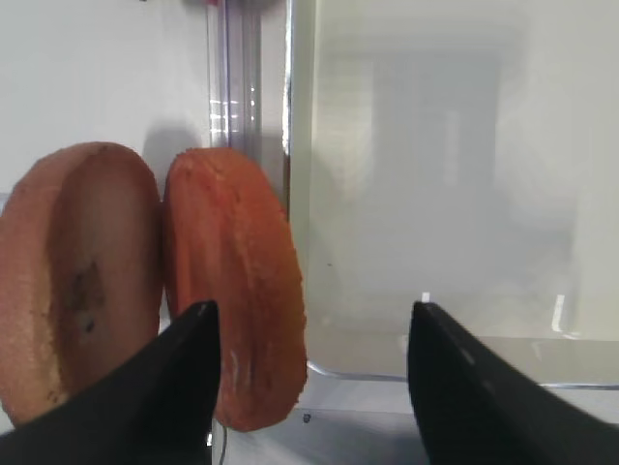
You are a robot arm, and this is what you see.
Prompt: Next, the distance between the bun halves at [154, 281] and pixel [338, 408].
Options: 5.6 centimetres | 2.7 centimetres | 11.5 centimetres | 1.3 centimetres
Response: 11.5 centimetres

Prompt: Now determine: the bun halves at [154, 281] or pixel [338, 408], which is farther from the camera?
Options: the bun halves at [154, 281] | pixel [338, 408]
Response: pixel [338, 408]

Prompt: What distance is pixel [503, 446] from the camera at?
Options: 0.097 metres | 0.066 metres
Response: 0.066 metres

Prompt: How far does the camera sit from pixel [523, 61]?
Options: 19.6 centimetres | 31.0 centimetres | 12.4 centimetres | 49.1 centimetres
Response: 19.6 centimetres

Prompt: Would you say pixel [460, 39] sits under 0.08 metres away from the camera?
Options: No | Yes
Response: No

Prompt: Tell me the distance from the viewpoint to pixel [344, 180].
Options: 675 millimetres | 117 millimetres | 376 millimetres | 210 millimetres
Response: 210 millimetres

